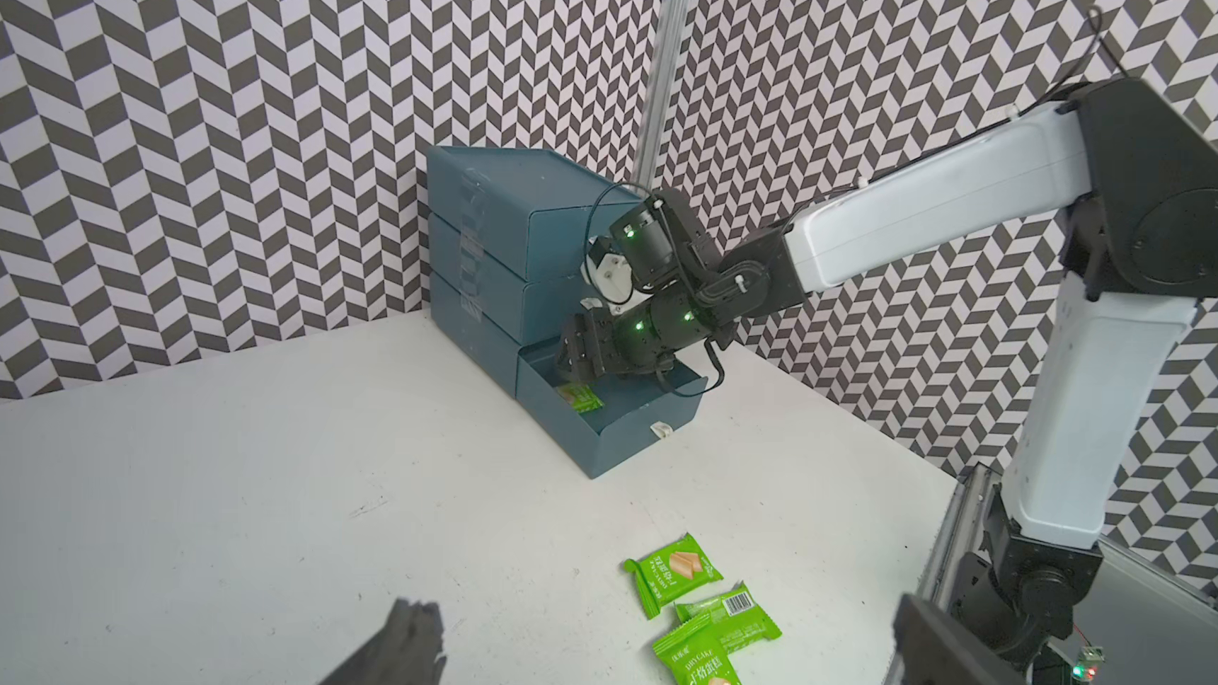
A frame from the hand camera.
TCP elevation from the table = 295 mm.
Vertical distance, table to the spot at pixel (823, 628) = 0 mm.
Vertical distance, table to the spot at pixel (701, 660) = 19 mm.
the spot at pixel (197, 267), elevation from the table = 97 mm.
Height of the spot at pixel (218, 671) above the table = 0 mm.
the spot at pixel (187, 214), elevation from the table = 149 mm.
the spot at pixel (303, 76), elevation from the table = 277 mm.
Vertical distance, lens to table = 385 mm.
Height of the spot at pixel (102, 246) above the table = 128 mm.
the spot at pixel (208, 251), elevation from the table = 111 mm.
